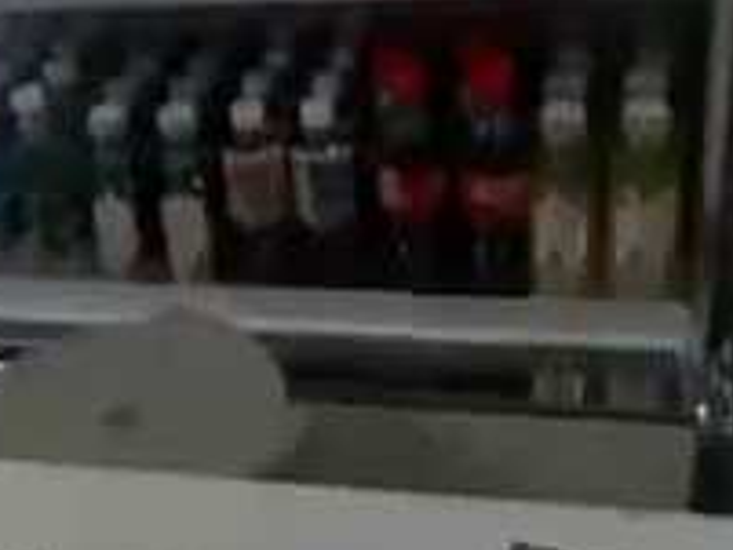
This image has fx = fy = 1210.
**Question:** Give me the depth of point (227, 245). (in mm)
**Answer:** Somewhere near 1196 millimeters.

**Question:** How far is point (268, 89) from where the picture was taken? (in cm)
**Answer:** 117.4 centimeters, roughly.

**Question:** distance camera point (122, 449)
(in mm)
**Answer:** The depth is 899 millimeters.

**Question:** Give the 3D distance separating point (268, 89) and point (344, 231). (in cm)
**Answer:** 15.7 centimeters or so.

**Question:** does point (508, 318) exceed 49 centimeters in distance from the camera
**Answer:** yep

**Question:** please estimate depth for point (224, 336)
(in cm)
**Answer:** 95.3 centimeters, roughly.

